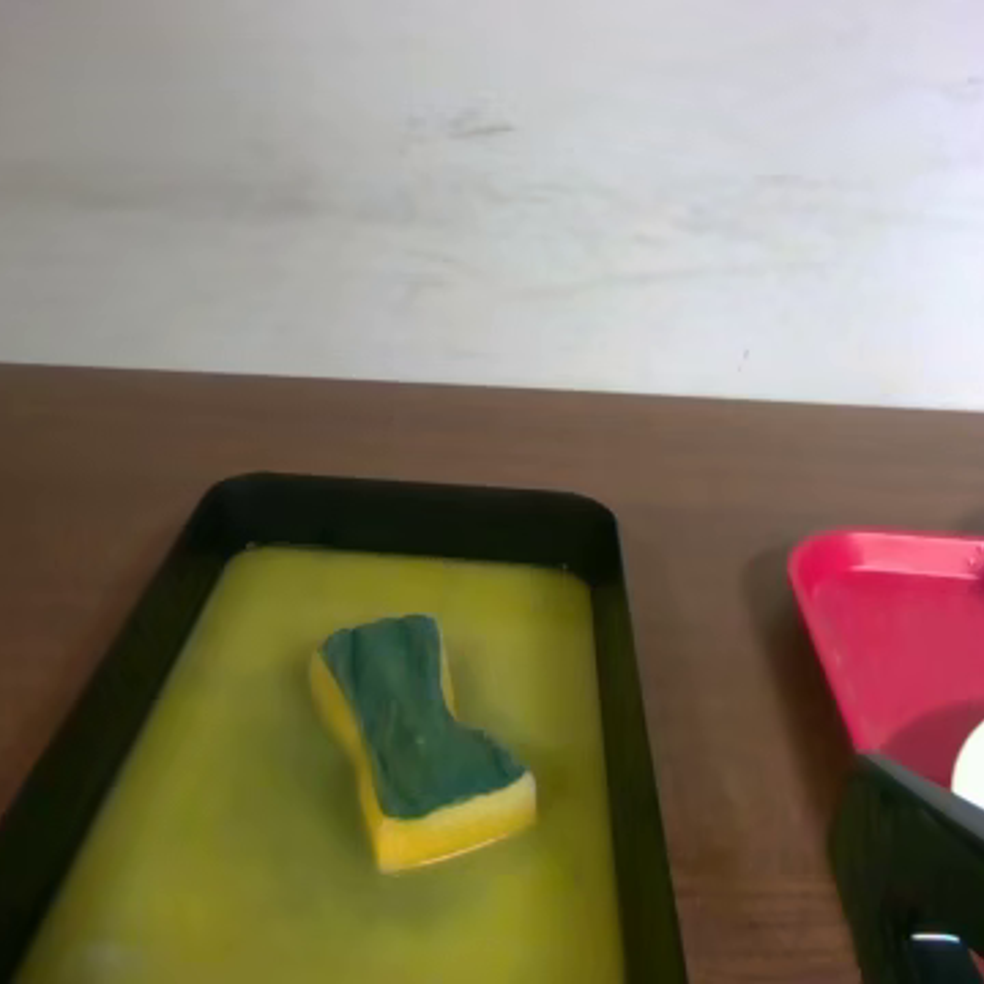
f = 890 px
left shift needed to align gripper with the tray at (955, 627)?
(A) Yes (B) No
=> B
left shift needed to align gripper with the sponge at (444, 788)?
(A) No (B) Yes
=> A
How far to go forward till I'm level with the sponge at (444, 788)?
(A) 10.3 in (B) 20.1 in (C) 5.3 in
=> C
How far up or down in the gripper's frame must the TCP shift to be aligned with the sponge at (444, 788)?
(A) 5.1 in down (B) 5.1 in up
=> A
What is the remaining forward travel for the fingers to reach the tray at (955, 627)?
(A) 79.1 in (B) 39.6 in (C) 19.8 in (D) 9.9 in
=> D
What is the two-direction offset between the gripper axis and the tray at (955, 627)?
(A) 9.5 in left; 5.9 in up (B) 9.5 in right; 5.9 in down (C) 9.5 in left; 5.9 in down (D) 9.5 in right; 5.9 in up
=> B
